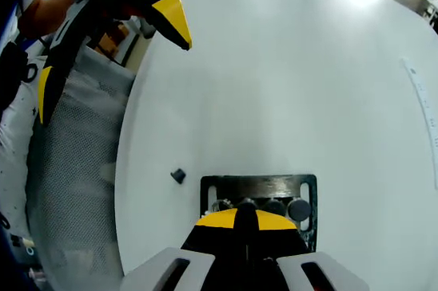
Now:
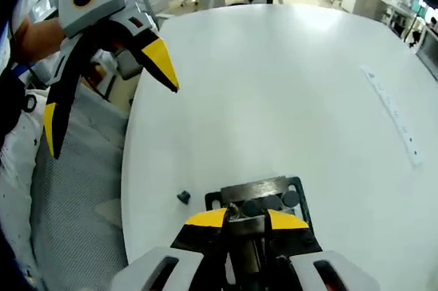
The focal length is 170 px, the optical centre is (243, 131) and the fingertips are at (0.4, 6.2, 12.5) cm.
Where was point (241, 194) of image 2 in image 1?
[243, 189]
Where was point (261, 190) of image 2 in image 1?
[267, 189]
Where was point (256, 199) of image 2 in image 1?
[259, 200]
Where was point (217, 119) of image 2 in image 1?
[235, 95]
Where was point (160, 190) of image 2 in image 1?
[158, 165]
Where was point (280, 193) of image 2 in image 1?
[288, 197]
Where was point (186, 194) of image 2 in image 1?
[181, 174]
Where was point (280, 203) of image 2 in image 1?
[285, 212]
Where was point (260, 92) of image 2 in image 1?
[287, 66]
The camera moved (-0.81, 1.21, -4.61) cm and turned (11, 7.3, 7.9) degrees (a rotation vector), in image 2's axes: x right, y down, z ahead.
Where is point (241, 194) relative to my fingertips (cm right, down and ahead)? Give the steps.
Same point in image 1: (243, 189)
Lens distortion: small
Corrected for the turn = (243, 189) rotated by (-11, -7.3, -7.9) degrees = (231, 230)
Shift in y = 230 − 194 = 36 px
Pixels from centre = 230 − 131 = 99 px
Depth = (focal length × move down − pixels from centre × move ahead) ÷ shift = (170 × 1.21 − 99 × (-4.61)) ÷ 36 = (205.7 − (-456.39)) ÷ 36 = 662.09 ÷ 36 = 18.4 cm
Right of the camera ≈ -0.2 cm
Down from the camera ≈ 7.2 cm
Offset = (right, down, depth) − fingertips = (-0.2, 7.2, 18.4) − (0.4, 6.2, 12.5) = (-0.6, 1.0, 5.9) cm
If I closed now, would that point be between the fingertips? no
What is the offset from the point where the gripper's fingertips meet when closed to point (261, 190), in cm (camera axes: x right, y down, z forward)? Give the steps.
Same point in image 1: (267, 189)
Lens distortion: small
Corrected for the turn = (267, 189) rotated by (-11, -7.3, -7.9) degrees = (257, 225)
Shift in y = 225 − 190 = 35 px
Pixels from centre = 225 − 131 = 94 px
Depth = (focal length × move down − pixels from centre × move ahead) ÷ shift = (170 × 1.21 − 94 × (-4.61)) ÷ 35 = (205.7 − (-433.34)) ÷ 35 = 639.04 ÷ 35 = 18.3 cm
Right of the camera ≈ 2.1 cm
Down from the camera ≈ 6.8 cm
Offset = (right, down, depth) − fingertips = (2.1, 6.8, 18.3) − (0.4, 6.2, 12.5) = (1.7, 0.6, 5.8) cm
If I closed now, would that point be between the fingertips? no
